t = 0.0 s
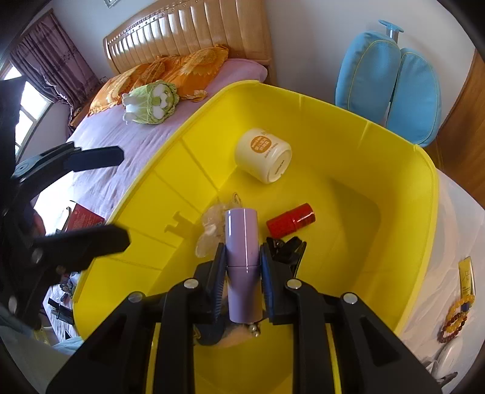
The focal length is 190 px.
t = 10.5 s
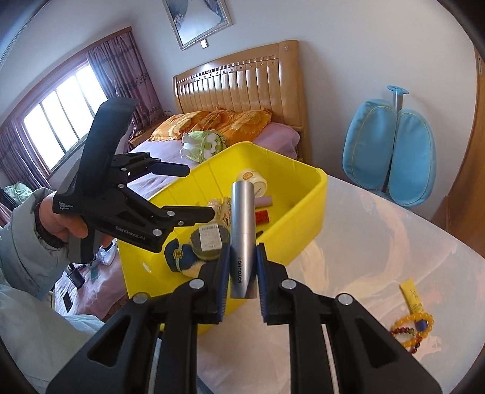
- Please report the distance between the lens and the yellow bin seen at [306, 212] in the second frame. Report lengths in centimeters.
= 25
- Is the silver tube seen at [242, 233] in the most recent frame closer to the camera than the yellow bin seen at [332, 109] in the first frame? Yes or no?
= Yes.
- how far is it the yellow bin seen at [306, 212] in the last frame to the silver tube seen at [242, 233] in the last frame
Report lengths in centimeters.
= 15
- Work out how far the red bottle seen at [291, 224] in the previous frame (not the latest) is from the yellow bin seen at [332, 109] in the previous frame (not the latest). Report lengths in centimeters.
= 13
